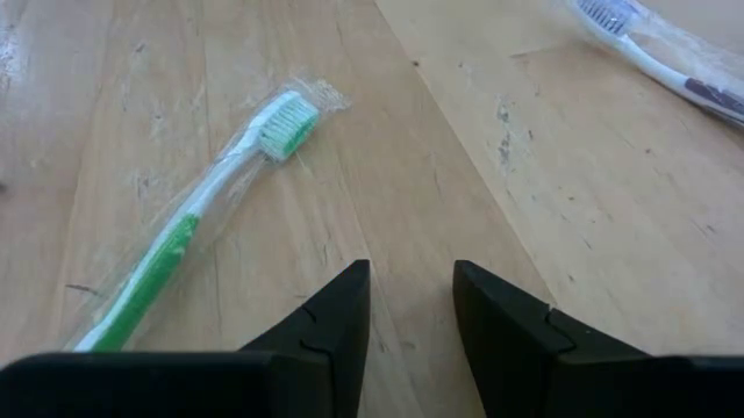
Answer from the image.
Query: How much must you move, and which ways, to put your fingers on the green toothbrush @ (x=280, y=128)? Measure in cm. Use signs: + is right and up and forward.
Result: [-4.5, 3.6, 4.4]
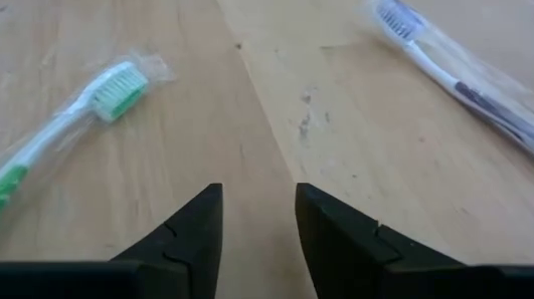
Query: How much must you move, and which ways, to put your fingers on the green toothbrush @ (x=117, y=88)? Measure in cm. Positive means right and up and forward.
Result: [-5.8, 2.8, 4.2]
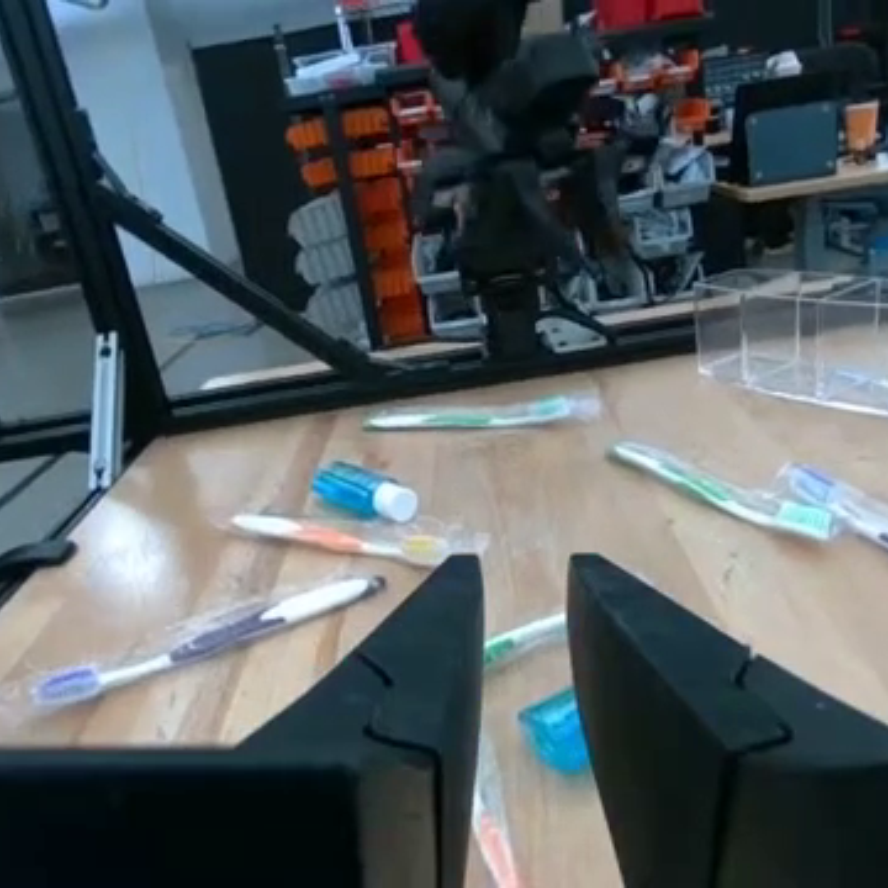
Query: How much must you move, and which ways, to put your fingers on the toothbrush @ (x=82, y=682)? Measure in cm. Positive means right and up and forward.
Result: [-19.4, -19.4, 23.6]
